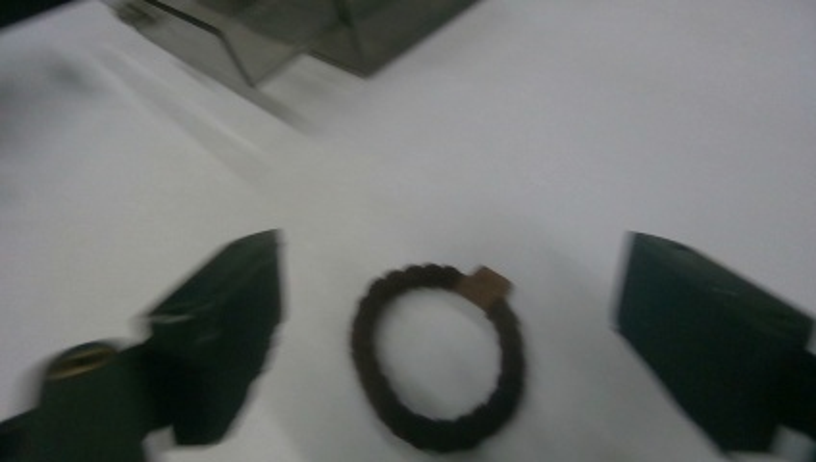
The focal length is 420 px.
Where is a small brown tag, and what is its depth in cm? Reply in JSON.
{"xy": [484, 287], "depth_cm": 15.0}
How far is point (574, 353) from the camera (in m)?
0.137
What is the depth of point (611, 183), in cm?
17.8
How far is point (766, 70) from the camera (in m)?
0.205
